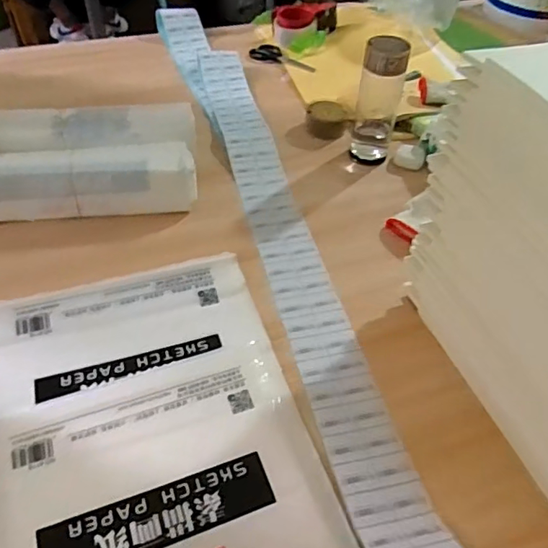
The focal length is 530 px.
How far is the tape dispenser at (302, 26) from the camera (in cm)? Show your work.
Opposite edges: (276, 8), (333, 8)
Actual size across the view ≈ 12.6 cm
Size in the image = 333 − 276 = 57 px
Distance = focal length × actual size / size in the image = 530 × 12.6 / 57 = 117.2 cm
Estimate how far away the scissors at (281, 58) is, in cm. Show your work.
Opposite edges: (248, 55), (315, 69)
Actual size across the view ≈ 14.4 cm
Size in the image = √((315 − 248)² + (69 − 55)²) = 68 px
Distance = focal length × actual size / size in the image = 530 × 14.4 / 68 = 112.2 cm
